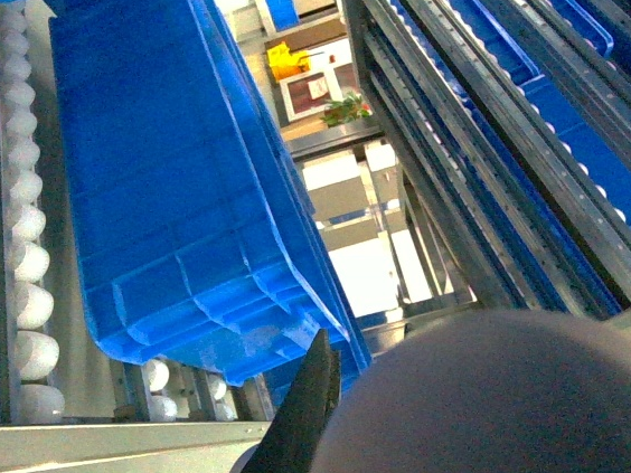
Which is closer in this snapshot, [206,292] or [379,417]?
[379,417]

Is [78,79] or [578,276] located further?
[578,276]

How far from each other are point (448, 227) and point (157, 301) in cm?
91.7

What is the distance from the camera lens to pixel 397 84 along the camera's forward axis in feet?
3.648

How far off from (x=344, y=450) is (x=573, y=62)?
0.570 metres

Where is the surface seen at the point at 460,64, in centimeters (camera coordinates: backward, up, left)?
(-74.5, 28.8, -24.2)

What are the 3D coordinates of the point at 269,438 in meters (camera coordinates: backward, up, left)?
(-0.086, -0.039, 0.009)

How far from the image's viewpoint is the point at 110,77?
43.8 centimetres

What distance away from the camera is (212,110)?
15.50 inches

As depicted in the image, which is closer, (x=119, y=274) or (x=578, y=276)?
(x=119, y=274)

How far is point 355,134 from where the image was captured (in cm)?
131.0

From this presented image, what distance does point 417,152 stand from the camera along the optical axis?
1.170m

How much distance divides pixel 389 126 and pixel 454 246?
15.44 inches

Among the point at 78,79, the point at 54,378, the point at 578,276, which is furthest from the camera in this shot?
the point at 578,276

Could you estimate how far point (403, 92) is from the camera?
1.098m

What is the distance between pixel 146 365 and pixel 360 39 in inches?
43.03

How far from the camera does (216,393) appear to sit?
0.495m

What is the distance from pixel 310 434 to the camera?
8.6 cm

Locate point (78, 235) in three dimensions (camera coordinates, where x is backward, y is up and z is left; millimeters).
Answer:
(-359, 1, 188)

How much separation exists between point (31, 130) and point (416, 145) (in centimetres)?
94.0

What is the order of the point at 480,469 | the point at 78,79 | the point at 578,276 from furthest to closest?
the point at 578,276 → the point at 78,79 → the point at 480,469

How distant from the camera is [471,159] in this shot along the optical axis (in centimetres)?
88.4

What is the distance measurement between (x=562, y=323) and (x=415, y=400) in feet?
0.081
